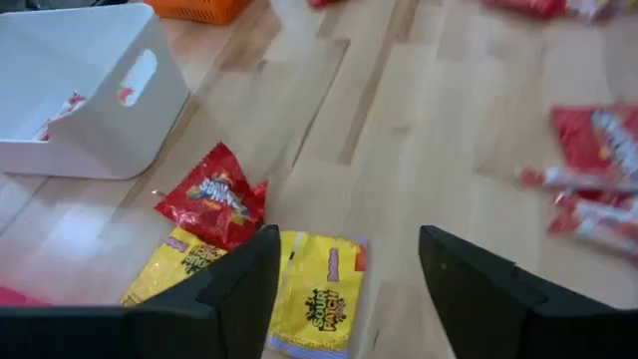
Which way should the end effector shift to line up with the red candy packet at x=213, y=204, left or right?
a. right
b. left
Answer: b. left
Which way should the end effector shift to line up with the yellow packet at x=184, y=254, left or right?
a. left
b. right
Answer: a. left
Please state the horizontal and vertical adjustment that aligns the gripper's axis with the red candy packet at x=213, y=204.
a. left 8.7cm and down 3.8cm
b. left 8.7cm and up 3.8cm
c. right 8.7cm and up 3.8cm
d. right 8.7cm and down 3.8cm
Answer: a. left 8.7cm and down 3.8cm
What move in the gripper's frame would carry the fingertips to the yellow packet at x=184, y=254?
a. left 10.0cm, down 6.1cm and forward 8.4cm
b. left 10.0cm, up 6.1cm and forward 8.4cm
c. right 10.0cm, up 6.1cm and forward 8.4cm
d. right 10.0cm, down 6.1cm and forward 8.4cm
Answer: a. left 10.0cm, down 6.1cm and forward 8.4cm
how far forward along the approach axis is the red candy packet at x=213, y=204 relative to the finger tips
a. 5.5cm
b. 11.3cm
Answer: b. 11.3cm
